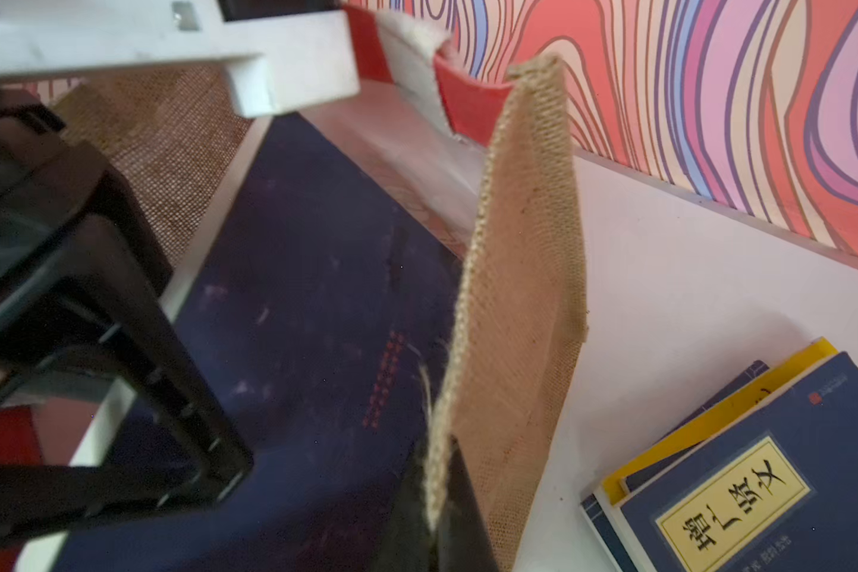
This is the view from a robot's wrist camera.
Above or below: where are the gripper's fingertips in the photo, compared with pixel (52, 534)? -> above
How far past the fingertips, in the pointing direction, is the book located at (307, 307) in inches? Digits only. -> 3.1
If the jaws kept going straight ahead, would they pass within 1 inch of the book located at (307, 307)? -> no
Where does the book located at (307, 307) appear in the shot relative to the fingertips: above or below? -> above
